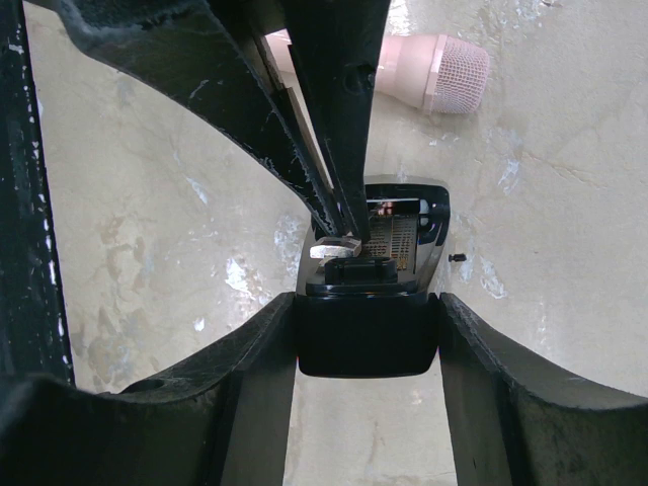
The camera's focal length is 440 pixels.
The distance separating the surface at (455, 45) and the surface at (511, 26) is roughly 67 mm.
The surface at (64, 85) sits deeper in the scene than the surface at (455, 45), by 94 mm.
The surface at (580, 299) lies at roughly 293 mm from the camera.
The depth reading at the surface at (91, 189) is 353 mm.
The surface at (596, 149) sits 285 mm from the camera.
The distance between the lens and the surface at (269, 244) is 331 mm.
